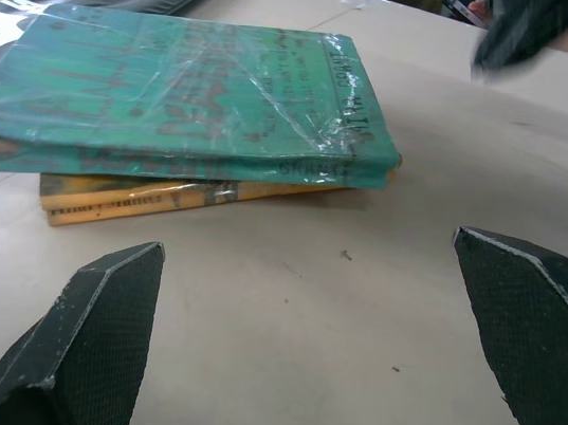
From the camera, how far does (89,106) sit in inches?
8.98

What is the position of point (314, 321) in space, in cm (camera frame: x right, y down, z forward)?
(1.4, 5.1, 19.3)

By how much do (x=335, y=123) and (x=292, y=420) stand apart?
17.2cm

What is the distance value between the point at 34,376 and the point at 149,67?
252mm

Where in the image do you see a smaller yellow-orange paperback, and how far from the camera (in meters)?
(134, 197), 0.225 meters

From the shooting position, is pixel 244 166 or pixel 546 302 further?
pixel 244 166

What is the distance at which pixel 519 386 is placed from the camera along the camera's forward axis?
2.99 inches

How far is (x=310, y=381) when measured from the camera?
17.0 cm

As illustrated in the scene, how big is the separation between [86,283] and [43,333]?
1.1 centimetres

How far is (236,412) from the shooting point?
15.4cm

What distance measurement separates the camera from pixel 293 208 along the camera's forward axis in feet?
0.850

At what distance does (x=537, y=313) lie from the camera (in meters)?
0.072

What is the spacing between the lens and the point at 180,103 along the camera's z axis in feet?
0.815

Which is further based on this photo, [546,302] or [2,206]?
[2,206]

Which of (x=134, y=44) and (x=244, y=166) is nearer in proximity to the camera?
(x=244, y=166)

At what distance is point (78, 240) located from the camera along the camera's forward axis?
211 mm

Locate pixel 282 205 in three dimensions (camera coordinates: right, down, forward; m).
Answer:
(-0.001, -0.004, 0.260)

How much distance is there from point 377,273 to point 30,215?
18.9cm
